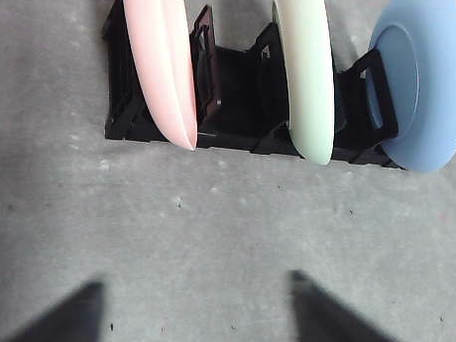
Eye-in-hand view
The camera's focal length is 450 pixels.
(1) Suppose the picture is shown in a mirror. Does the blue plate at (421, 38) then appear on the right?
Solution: no
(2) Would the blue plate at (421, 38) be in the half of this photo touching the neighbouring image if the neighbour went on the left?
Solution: no
